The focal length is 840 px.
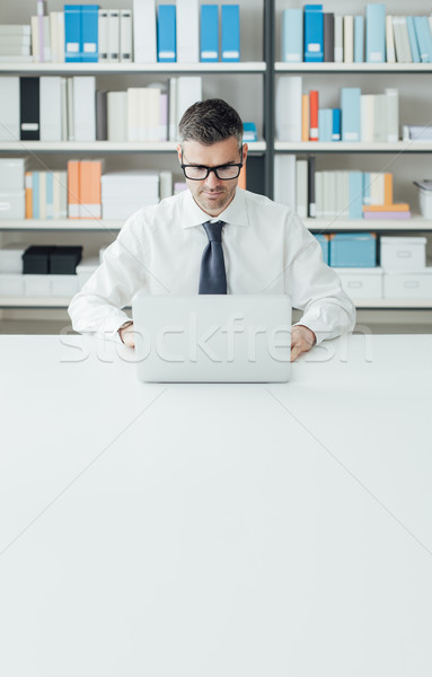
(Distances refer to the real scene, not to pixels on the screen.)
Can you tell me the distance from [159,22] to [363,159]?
1157 mm

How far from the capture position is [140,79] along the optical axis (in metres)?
3.91

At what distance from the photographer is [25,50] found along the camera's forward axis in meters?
3.58

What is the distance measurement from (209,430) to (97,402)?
0.23 metres

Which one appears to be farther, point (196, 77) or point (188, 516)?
point (196, 77)

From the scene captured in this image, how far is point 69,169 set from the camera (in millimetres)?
3666

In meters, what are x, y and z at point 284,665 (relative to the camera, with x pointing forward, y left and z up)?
(0.72, -0.06, -0.28)

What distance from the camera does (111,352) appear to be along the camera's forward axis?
1708mm

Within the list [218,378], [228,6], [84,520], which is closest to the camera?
[84,520]

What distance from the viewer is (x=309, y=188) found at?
369 cm

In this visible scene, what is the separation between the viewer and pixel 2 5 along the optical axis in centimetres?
389

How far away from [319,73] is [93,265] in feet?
4.31

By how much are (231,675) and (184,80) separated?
3165 mm

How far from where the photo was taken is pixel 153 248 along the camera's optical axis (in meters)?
2.03

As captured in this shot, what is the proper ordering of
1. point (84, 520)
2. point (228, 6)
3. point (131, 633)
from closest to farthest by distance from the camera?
point (131, 633) < point (84, 520) < point (228, 6)

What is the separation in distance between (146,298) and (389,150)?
2490 millimetres

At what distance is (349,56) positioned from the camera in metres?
3.57

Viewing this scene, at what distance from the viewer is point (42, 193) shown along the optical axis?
12.2ft

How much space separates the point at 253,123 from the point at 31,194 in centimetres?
104

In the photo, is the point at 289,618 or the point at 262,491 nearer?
the point at 289,618

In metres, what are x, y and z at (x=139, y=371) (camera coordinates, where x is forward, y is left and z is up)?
(1.50, 0.14, -0.06)

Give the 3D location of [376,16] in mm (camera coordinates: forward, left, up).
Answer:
(3510, -668, 1344)

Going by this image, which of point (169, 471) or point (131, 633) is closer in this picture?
point (131, 633)
